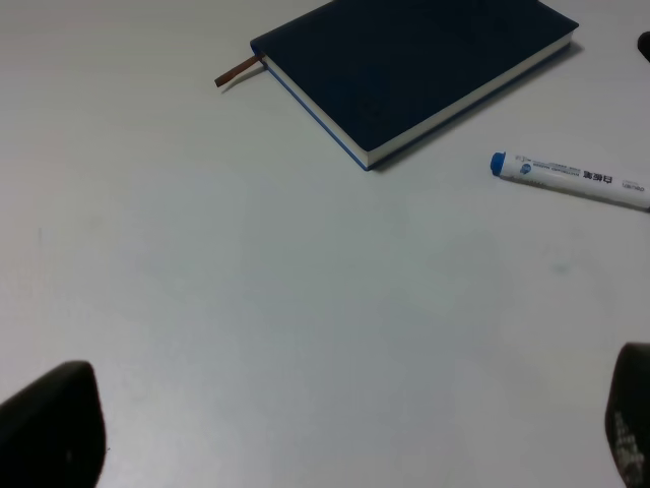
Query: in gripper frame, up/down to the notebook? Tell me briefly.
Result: Roughly 1.7 centimetres up.
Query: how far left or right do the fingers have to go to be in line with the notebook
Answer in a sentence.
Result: It's 5.8 centimetres right.
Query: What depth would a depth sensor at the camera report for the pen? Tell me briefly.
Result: Close to 42.1 centimetres.
